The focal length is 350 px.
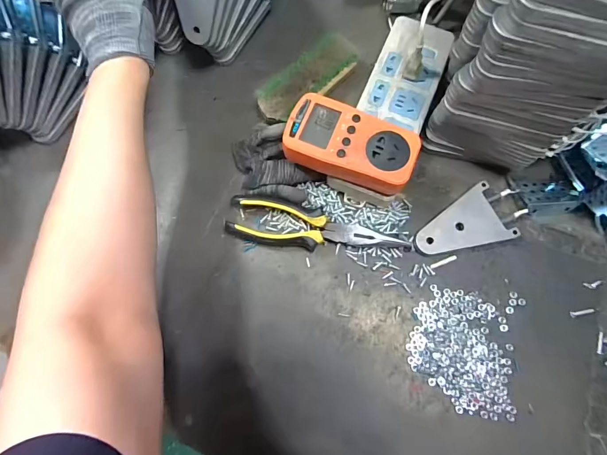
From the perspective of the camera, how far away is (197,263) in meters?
0.390

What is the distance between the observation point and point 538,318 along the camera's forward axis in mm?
359

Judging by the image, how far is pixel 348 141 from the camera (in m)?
0.340

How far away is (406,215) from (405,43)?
0.206 metres

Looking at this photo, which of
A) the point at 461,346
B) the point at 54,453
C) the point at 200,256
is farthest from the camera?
the point at 200,256

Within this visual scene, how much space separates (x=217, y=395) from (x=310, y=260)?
0.167 meters

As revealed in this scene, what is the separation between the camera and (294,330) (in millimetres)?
369

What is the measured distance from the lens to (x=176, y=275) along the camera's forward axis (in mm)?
387

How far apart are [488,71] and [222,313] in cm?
33.1

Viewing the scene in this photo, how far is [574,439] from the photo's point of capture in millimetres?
335

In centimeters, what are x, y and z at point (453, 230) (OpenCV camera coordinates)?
(16.1, 0.3, 37.8)

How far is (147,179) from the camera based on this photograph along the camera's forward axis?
31.8 centimetres

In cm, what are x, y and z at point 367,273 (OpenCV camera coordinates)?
(6.9, 5.0, 37.9)

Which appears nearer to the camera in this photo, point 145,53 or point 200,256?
point 145,53

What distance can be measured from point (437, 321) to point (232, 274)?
22.1cm

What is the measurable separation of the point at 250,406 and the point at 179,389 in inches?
2.95

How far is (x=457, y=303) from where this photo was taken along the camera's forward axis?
0.366 m

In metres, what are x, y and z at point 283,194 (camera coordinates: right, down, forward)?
(-0.021, -0.036, 0.382)

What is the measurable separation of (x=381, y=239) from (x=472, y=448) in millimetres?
217

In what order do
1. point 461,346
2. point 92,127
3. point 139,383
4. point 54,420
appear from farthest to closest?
point 461,346
point 92,127
point 139,383
point 54,420

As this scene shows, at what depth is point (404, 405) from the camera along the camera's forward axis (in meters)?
0.349

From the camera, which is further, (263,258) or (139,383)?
(263,258)

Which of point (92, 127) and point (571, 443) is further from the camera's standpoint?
point (571, 443)
